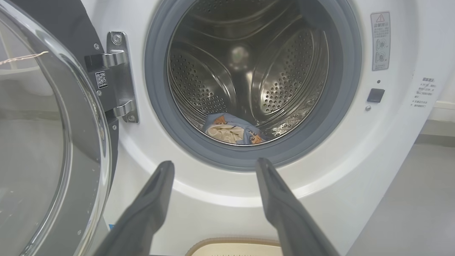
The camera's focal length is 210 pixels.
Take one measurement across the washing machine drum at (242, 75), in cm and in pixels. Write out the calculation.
Real span ≈ 33.1 cm
Edge pixels: (146, 75), (359, 75)
Apparent span = 359 − 146 = 213 px
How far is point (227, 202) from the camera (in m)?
0.43
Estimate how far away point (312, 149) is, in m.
0.39
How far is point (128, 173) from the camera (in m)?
0.39
